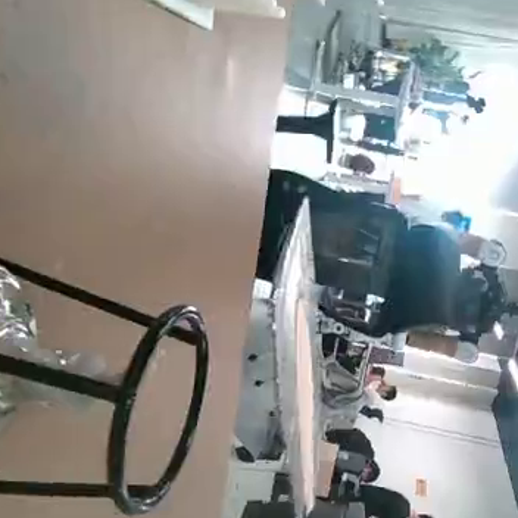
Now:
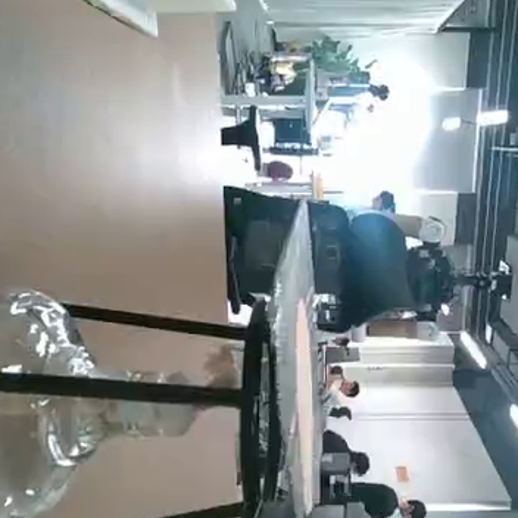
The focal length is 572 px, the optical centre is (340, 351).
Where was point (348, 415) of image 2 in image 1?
[379, 417]
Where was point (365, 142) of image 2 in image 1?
[453, 151]
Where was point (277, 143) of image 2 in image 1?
[366, 137]
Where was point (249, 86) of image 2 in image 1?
[348, 77]
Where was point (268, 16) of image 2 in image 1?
[382, 11]
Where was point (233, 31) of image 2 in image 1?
[342, 22]
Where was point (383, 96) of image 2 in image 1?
[479, 109]
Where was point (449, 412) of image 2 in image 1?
[481, 437]
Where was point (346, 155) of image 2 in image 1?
[432, 161]
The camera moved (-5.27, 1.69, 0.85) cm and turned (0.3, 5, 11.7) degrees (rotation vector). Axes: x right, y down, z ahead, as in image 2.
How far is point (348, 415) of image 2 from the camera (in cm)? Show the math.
Same point in image 1: (379, 417)
Lens distortion: small
Without the rotation = (379, 417) rotated by (-0.3, -5, -11.7) degrees = (342, 416)
Disparity in x = 342 - 348 = -6 px, too small to triangulate
Depth ~ 687.3 cm
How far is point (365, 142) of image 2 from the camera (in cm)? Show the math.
Same point in image 1: (453, 151)
Lens distortion: small
Without the rotation = (453, 151) rotated by (-0.3, -5, -11.7) degrees = (360, 143)
Disparity in x = 360 - 365 = -5 px, too small to triangulate
Depth ~ 620.3 cm
